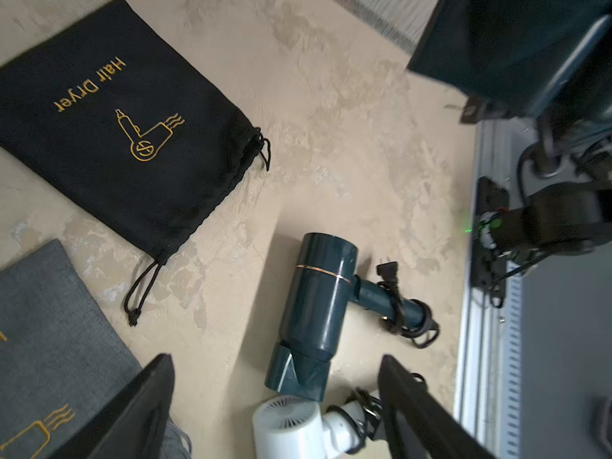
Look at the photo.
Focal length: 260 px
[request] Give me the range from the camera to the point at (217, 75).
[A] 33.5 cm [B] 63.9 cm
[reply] [A] 33.5 cm
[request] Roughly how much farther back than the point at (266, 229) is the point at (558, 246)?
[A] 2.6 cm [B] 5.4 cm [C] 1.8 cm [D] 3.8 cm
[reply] [B] 5.4 cm
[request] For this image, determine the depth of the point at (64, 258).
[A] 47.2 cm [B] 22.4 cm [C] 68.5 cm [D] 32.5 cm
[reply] [B] 22.4 cm
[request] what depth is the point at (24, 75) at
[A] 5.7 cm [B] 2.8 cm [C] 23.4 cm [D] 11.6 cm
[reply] [C] 23.4 cm
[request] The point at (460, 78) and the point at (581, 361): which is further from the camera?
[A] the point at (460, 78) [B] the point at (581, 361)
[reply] [B] the point at (581, 361)
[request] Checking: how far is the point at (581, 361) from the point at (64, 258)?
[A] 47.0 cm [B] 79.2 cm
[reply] [B] 79.2 cm
